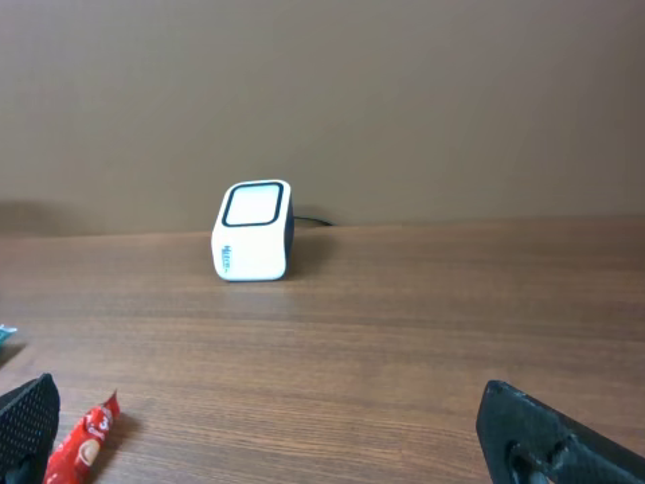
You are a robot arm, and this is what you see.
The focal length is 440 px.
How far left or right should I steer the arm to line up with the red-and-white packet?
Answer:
left: 13.7 cm
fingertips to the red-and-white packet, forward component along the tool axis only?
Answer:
13.7 cm
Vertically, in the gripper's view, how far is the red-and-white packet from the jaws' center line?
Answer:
down: 19.1 cm
